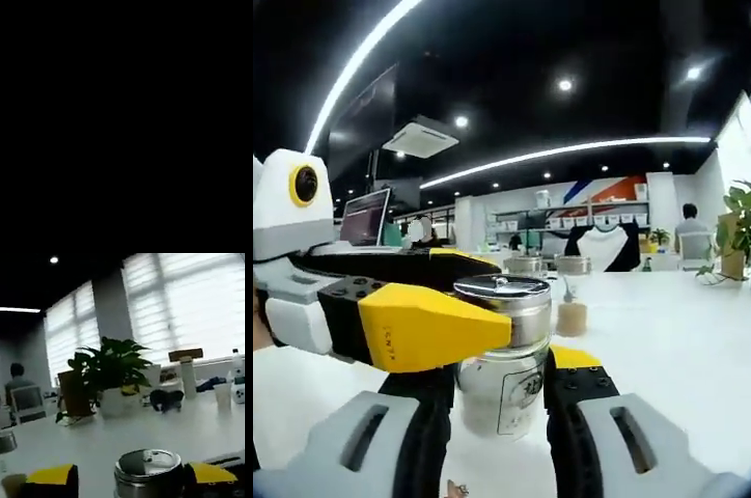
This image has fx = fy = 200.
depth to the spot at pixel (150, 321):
2.54 metres.
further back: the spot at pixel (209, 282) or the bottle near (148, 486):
The spot at pixel (209, 282).
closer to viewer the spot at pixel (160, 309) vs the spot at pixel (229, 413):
The spot at pixel (229, 413).
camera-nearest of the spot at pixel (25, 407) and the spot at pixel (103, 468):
The spot at pixel (103, 468).
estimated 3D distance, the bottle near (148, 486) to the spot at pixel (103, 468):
0.31 metres.
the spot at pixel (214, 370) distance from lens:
2.05 metres.
